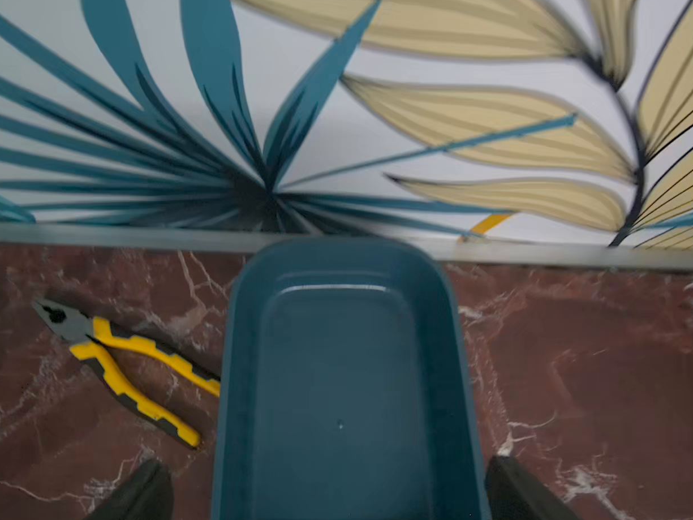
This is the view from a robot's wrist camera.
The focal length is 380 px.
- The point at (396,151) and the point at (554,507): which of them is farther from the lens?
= point at (396,151)
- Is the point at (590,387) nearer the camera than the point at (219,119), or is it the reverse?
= point at (219,119)
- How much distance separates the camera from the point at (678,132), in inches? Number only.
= 10.7
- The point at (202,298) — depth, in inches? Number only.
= 13.0
